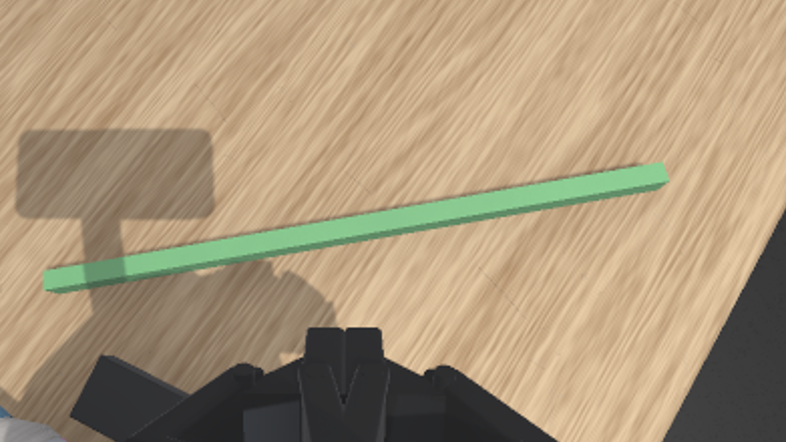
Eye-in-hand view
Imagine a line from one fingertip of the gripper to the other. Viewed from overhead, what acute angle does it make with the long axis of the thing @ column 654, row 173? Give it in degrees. 9 deg.
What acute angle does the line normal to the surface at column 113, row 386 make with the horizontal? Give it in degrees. 90 deg.
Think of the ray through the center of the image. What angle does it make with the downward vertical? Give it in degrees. 14 deg.
